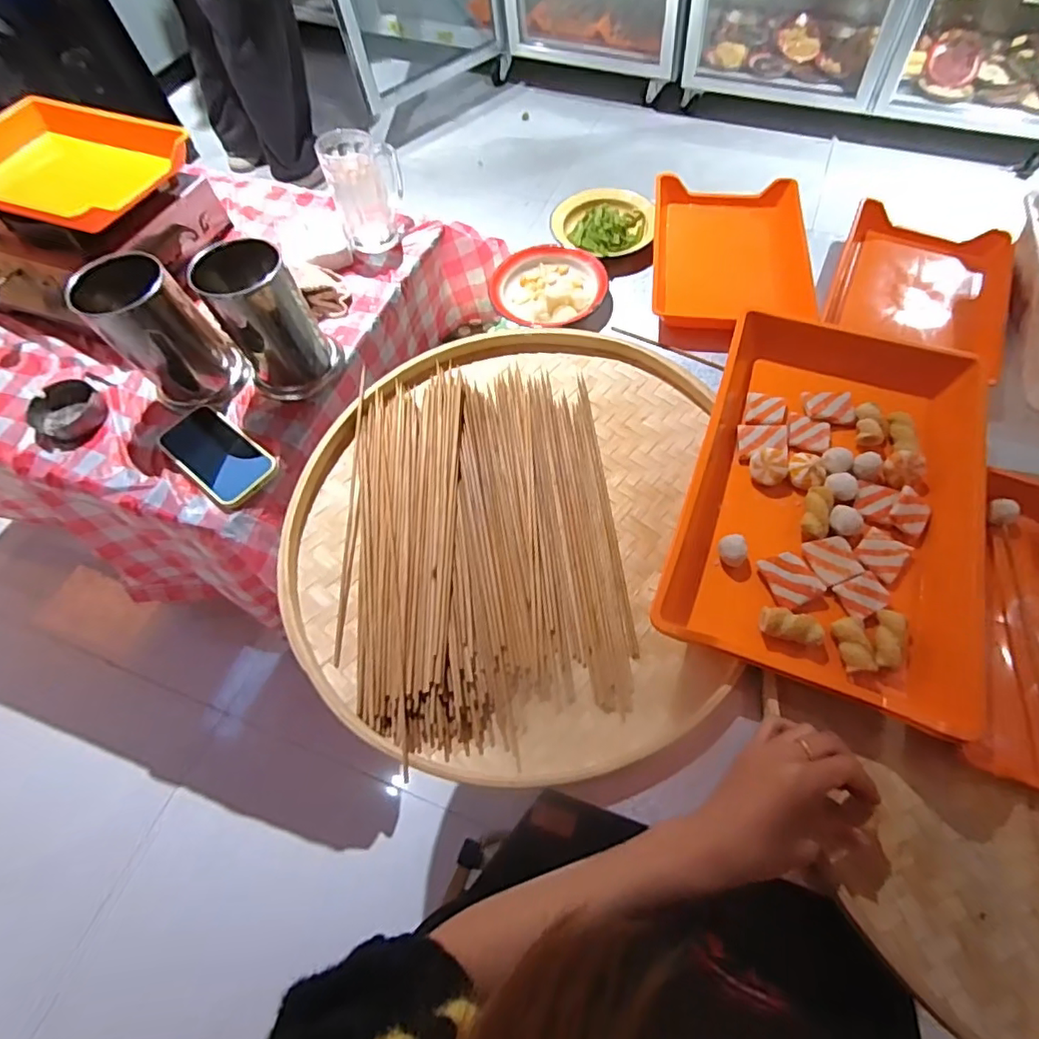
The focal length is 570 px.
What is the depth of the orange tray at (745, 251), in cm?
77.7
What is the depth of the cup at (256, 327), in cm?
70.1
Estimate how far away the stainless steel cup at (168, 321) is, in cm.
68.5
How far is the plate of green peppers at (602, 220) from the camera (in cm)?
82.2
